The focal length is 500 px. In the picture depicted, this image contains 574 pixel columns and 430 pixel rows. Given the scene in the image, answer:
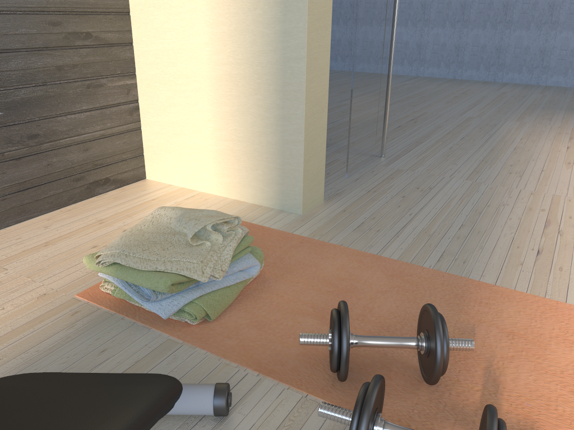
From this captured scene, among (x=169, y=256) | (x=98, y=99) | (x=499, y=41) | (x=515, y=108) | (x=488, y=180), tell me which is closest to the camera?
(x=169, y=256)

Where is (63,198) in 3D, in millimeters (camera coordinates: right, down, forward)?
(-932, -69, 2070)

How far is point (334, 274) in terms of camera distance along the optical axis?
1580 mm

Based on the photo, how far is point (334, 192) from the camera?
7.55ft

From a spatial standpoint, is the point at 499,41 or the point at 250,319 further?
the point at 499,41

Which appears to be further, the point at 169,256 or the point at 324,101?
the point at 324,101

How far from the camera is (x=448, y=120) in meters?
3.94

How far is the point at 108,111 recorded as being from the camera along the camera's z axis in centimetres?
218

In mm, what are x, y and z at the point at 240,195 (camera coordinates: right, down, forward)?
(-203, -85, 2180)

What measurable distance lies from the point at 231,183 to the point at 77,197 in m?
0.66

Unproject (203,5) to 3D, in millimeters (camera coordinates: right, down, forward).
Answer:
(-329, -828, 1966)

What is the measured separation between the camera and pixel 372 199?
2.23 m

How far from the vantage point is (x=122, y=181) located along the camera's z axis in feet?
7.64

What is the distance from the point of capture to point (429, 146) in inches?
124

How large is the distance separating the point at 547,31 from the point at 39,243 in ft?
20.1

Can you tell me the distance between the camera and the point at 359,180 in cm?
248

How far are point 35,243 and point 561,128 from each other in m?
3.60

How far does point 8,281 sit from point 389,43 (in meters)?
2.06

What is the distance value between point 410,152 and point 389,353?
1981 millimetres

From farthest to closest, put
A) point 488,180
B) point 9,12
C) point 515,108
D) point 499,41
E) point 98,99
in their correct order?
1. point 499,41
2. point 515,108
3. point 488,180
4. point 98,99
5. point 9,12

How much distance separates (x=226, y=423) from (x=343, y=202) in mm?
1331

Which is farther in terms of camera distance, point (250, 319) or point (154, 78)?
point (154, 78)

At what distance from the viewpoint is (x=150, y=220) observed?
60.8 inches
